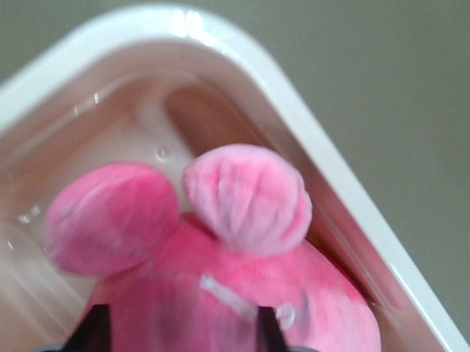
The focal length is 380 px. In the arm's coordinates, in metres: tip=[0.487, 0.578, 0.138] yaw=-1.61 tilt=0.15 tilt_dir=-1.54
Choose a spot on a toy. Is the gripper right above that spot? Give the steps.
Toy: at (219, 294)
Spot straight below the gripper: (186, 325)
Gap right in the picture ≈ 0.016 m
Gap up in the picture ≈ 0.012 m
Picture right, in the arm's axes = (cos(yaw), sin(yaw)) = (cos(-1.61), sin(-1.61)) = (-0.039, -0.999)
Picture up, in the arm's axes = (-sin(yaw), cos(yaw)) = (0.999, -0.039)
Move = gap right × picture right + gap up × picture up = 0.016 × (-0.039, -0.999) + 0.012 × (0.999, -0.039) = (0.011, -0.016) m
Target = tip + move = (0.487, 0.578) + (0.011, -0.016) = (0.498, 0.562) m
Length of the move = √(0.011² + (-0.016)²) = 0.019 m
Lined up (within 0.02 m)? 0.019 < 0.02, so yes
